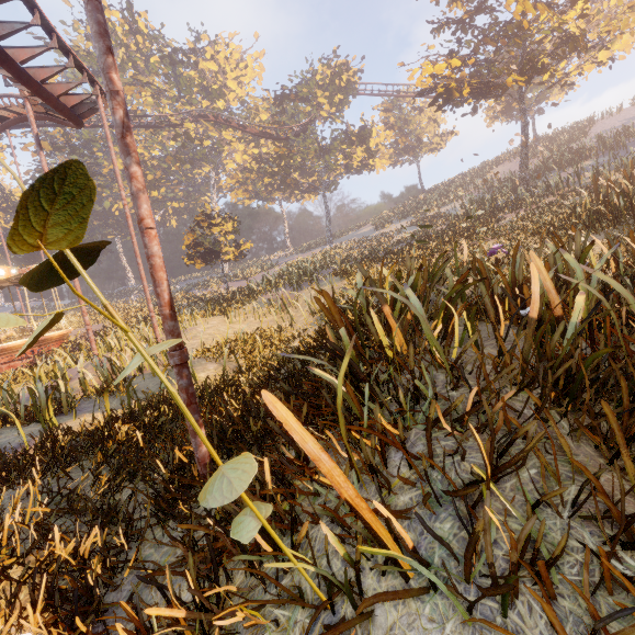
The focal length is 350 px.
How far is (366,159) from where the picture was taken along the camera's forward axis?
38343 mm

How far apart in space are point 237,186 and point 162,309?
55.8 m

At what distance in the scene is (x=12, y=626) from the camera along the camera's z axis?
289 cm

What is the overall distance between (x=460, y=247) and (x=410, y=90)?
138 ft

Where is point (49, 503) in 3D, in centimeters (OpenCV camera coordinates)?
(-345, 239, 452)

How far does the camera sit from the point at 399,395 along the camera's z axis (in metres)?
2.61

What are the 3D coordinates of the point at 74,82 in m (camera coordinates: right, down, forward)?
(-7.46, -7.20, 10.52)

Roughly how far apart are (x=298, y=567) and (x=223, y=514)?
1.75 meters

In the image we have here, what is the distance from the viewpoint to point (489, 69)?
54.0ft

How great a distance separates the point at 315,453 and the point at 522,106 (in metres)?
23.1

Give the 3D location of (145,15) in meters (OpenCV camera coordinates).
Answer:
(-23.45, -41.04, 46.65)

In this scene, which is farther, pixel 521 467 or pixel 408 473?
pixel 408 473

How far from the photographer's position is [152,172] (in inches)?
1869

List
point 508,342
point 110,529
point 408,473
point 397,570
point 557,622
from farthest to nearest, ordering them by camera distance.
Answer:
point 508,342, point 110,529, point 408,473, point 397,570, point 557,622

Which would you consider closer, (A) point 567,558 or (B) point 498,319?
(A) point 567,558

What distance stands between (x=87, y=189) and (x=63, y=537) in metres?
4.75

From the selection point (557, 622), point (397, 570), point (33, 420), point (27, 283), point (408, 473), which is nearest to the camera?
point (557, 622)

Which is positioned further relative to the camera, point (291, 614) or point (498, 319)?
point (498, 319)

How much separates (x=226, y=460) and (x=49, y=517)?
223 centimetres

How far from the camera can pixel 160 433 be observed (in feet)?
21.2

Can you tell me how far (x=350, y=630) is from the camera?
1.47m

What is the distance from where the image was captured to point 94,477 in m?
5.09

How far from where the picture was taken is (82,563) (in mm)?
3473
